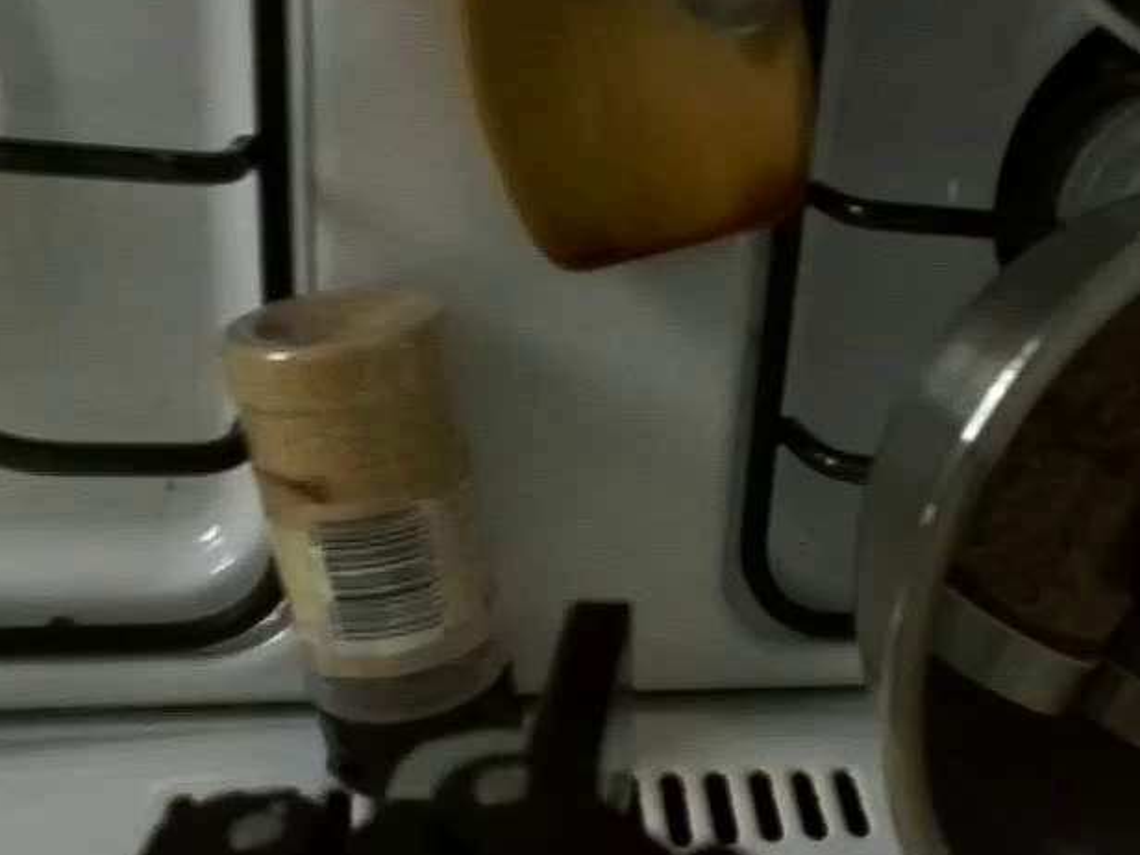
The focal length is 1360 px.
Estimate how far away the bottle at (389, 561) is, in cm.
28.1
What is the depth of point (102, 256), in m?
0.298
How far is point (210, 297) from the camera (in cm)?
30.6
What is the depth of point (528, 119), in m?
0.273
